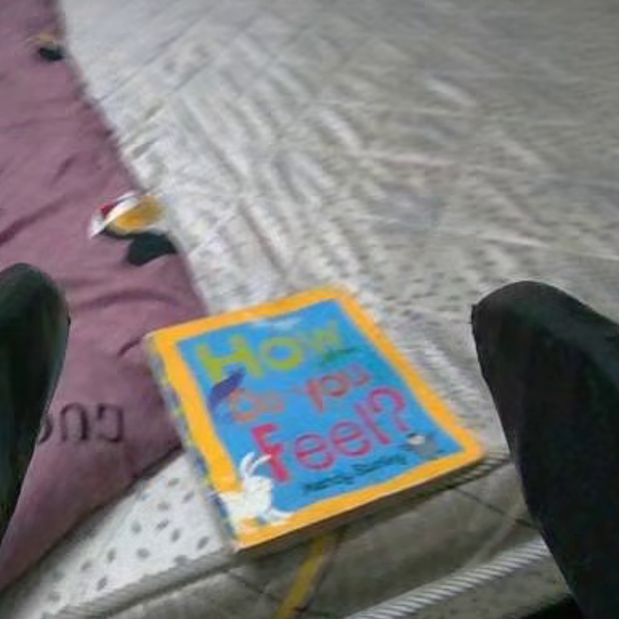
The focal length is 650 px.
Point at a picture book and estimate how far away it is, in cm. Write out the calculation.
Pixel: (308, 408)
Opposite edges: (187, 447), (409, 363)
Size in the image = √((409 - 187)² + (447 - 363)²) = 237 px
Real size ≈ 16.7 cm
Depth = focal length × real size / size in the image = 650 × 16.7 / 237 = 45.8 cm
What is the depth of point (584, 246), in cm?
52.2
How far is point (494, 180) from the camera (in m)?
0.603
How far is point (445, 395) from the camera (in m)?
0.440
